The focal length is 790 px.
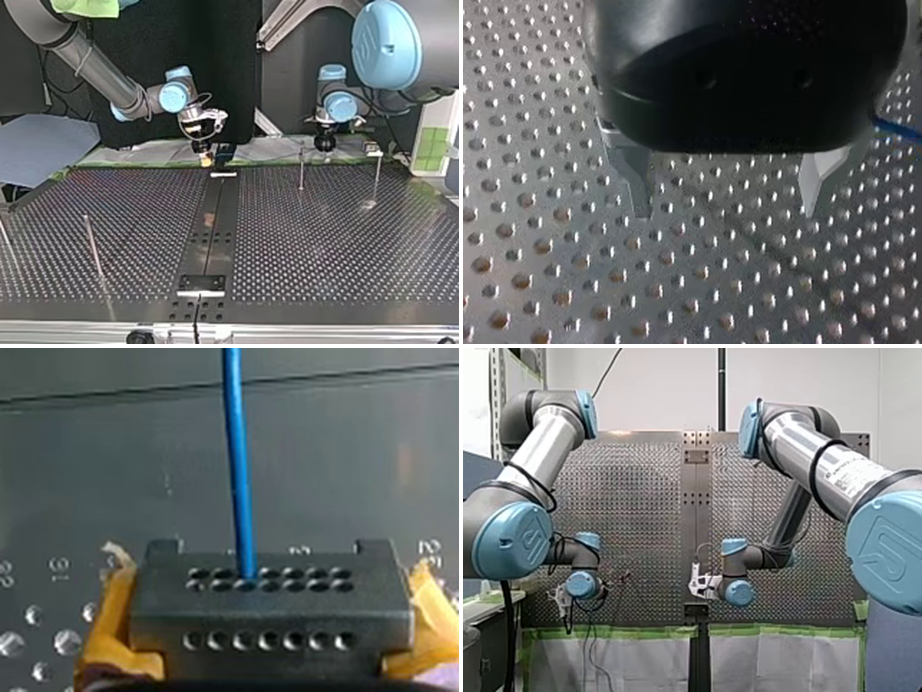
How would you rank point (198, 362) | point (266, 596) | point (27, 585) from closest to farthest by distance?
point (266, 596), point (198, 362), point (27, 585)

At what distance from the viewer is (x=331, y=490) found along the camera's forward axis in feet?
0.795

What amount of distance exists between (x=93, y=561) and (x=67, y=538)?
0.011 metres

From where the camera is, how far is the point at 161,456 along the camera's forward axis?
0.816 ft

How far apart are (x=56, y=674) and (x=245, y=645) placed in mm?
172

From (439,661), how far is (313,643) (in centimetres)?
1.8

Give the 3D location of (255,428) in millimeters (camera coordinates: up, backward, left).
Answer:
(28, -241, -8)

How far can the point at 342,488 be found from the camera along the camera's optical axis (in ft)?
0.792

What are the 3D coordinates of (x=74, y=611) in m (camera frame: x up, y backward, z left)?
(-0.030, -0.266, 0.051)

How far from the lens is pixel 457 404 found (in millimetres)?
230

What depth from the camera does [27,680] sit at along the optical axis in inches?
10.84

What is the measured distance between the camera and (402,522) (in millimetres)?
241

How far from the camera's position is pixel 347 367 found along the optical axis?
23.2 centimetres

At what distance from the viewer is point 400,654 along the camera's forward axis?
0.115 meters

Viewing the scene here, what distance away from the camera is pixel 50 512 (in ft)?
0.850

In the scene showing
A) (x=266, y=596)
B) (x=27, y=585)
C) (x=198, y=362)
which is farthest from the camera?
(x=27, y=585)

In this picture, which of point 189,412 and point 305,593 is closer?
point 305,593

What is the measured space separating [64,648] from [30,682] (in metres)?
0.018

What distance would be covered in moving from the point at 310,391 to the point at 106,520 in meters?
0.078

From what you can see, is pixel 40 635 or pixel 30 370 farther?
pixel 40 635

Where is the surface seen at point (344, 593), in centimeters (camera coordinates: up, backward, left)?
(-1.1, -11.8, -1.7)

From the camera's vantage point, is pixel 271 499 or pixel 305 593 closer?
pixel 305 593

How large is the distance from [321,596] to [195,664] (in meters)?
0.021
